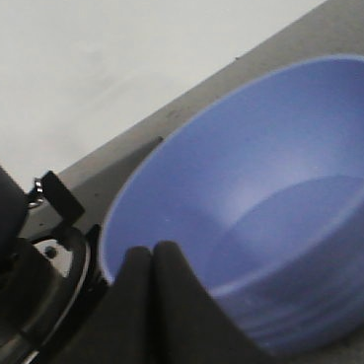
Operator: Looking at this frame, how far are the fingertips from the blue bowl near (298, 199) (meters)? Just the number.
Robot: 0.173
